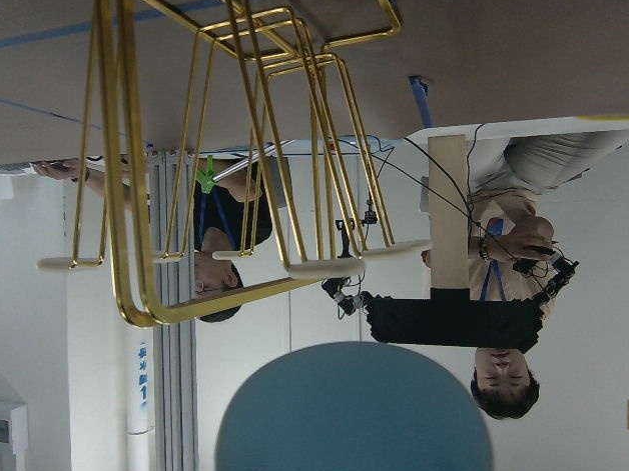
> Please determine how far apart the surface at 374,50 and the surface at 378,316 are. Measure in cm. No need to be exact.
about 98 centimetres
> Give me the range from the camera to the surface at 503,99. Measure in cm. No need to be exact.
about 49 centimetres
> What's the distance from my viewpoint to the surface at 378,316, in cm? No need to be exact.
about 127 centimetres
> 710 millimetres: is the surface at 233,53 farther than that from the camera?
no
